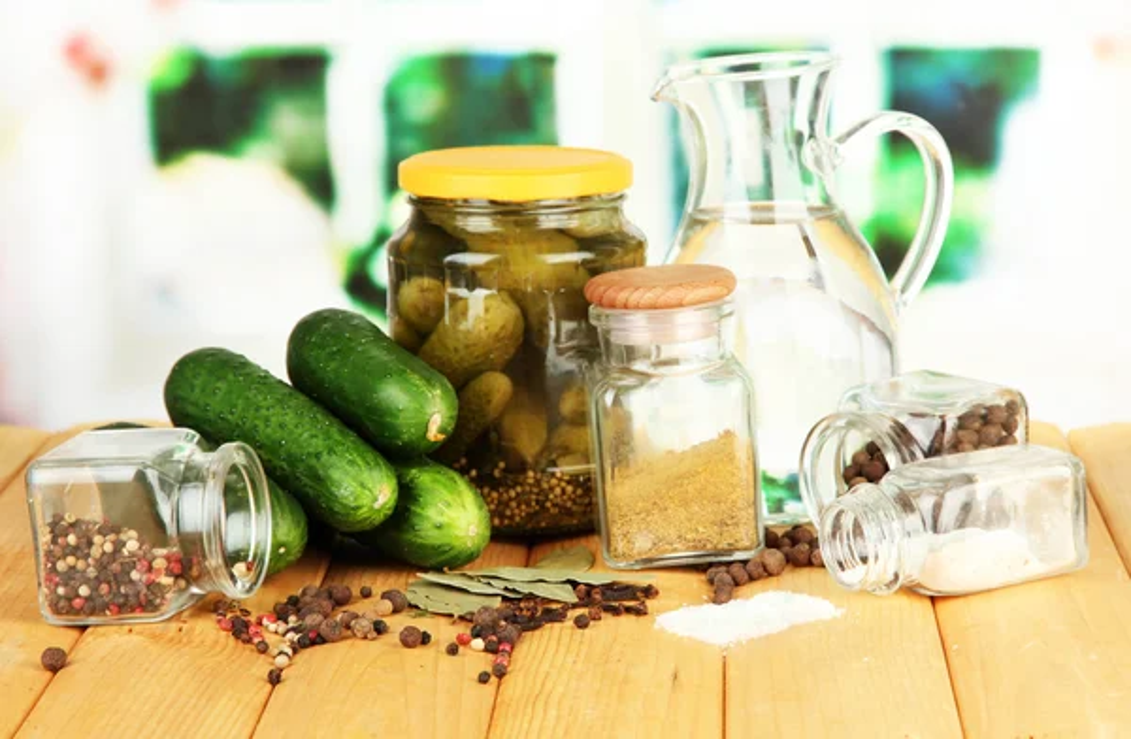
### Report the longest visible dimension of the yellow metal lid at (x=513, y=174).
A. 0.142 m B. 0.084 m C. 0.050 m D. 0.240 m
B. 0.084 m

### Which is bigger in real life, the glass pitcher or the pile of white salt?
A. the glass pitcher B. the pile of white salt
A. the glass pitcher

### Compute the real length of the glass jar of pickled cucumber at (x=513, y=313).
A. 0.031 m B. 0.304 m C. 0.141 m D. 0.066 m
C. 0.141 m

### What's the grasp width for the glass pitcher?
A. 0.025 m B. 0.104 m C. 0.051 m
B. 0.104 m

